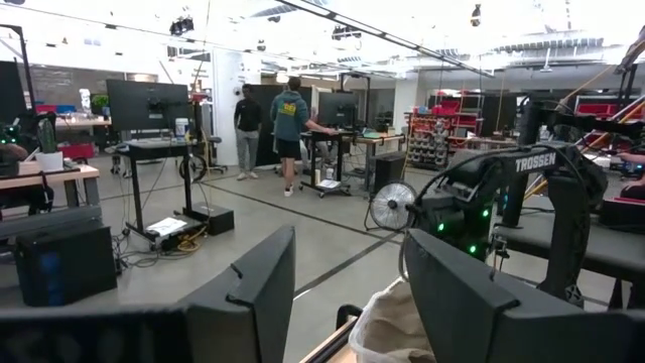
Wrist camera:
Prompt: So how far away from us is pixel (325, 134) in this picture? No need to be exact. Don't use digits.
Response: sixteen feet

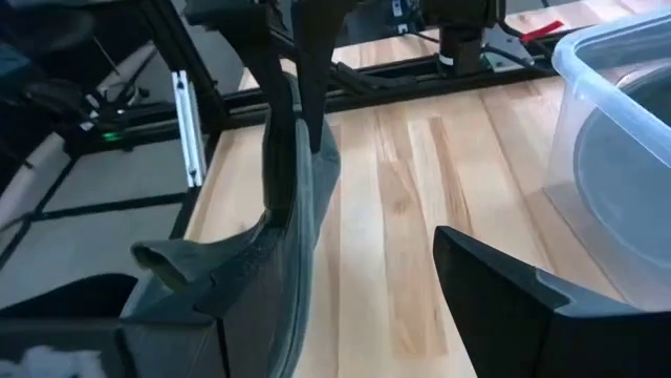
Prompt: So how far away from us is pixel (113, 138) in this picture? No need to be exact. Don't use digits.
Response: two feet

